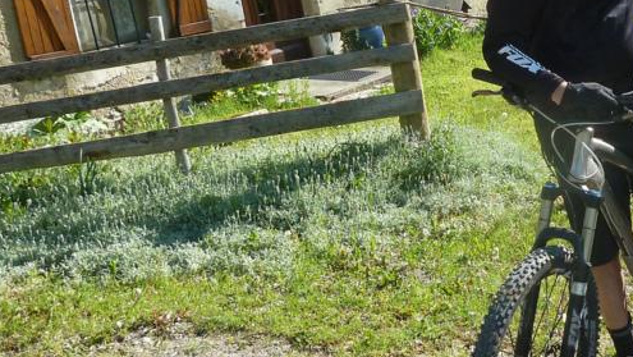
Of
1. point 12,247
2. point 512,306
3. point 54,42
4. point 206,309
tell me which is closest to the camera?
point 512,306

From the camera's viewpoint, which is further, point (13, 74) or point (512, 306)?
point (13, 74)

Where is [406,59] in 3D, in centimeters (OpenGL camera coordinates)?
(59, 79, -631)

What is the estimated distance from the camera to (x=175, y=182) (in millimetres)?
6431

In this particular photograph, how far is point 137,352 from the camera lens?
447cm

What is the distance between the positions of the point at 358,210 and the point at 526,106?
9.02 ft

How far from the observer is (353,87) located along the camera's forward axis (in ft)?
32.0

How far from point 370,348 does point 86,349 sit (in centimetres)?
135

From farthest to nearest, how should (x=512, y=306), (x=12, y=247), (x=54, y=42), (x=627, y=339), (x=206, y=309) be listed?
(x=54, y=42) → (x=12, y=247) → (x=206, y=309) → (x=627, y=339) → (x=512, y=306)

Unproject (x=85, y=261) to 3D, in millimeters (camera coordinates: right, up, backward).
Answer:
(-1245, -449, -5406)

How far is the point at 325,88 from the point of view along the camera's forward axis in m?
9.90

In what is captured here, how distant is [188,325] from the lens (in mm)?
4661

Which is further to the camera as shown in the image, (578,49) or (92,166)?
(92,166)

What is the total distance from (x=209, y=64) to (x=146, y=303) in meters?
5.44

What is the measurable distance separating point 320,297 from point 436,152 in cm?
184

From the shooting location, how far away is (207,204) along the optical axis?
6021 millimetres

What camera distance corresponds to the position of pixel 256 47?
10.1 metres

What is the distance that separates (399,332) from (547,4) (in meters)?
1.77

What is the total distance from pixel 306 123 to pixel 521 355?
3508 millimetres

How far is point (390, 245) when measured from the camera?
17.1 feet

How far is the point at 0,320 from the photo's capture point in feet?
16.2

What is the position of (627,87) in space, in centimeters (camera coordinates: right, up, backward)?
(103, 30, -309)

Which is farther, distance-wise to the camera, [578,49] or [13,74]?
[13,74]
